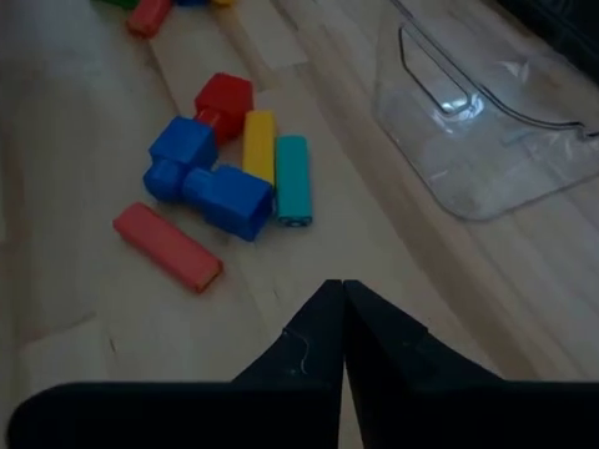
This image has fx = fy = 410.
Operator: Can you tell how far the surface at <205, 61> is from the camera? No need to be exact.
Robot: Around 15in
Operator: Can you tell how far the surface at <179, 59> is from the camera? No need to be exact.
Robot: Around 15in
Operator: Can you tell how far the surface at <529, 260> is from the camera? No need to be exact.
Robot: Around 11in
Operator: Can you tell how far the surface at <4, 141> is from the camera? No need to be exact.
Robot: Around 13in
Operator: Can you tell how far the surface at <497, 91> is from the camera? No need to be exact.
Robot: Around 15in
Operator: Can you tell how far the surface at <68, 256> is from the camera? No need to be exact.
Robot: Around 11in
